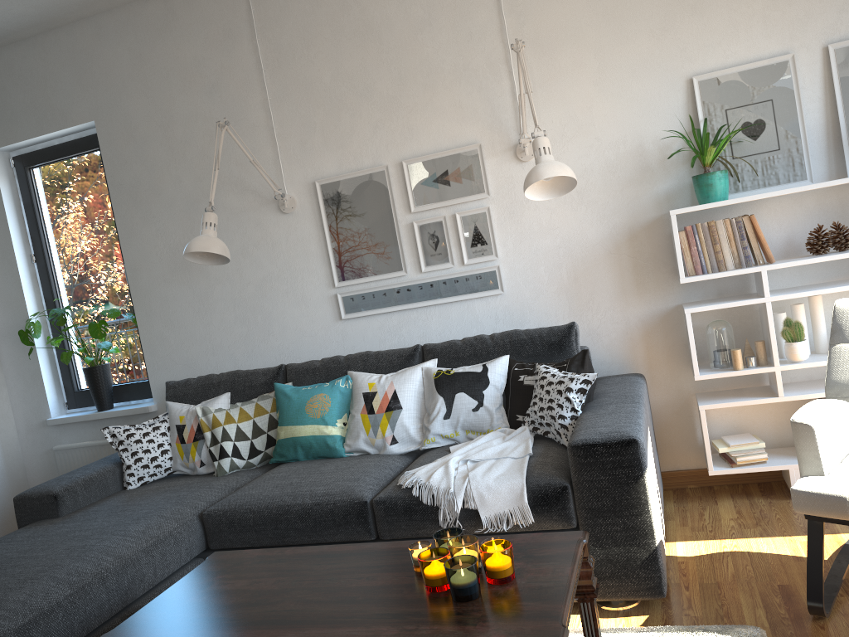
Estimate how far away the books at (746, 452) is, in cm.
308.6
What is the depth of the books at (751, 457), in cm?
308.3
